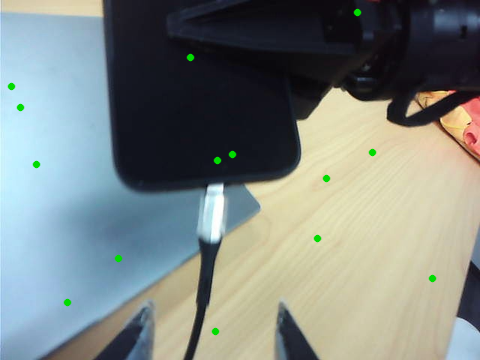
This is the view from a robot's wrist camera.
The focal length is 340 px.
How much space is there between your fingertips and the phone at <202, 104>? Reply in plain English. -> Straight-line range from the fingertips to the phone at <202, 104>: 87 mm.
